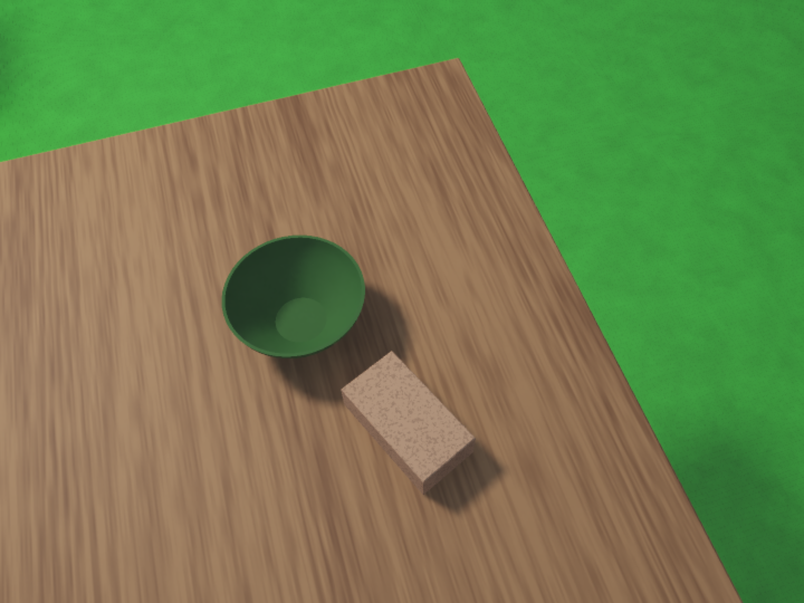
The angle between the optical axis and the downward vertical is 31 degrees.
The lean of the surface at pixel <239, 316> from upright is 34 degrees.
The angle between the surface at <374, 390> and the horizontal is 0 degrees.
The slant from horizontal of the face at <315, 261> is 53 degrees.
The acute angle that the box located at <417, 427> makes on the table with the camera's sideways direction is 50 degrees.
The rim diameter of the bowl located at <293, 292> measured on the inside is 4.2 inches.
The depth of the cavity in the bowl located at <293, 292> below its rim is 1.6 inches.
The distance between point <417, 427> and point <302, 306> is 6.1 inches.
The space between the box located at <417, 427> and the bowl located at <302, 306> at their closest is 1.2 inches.
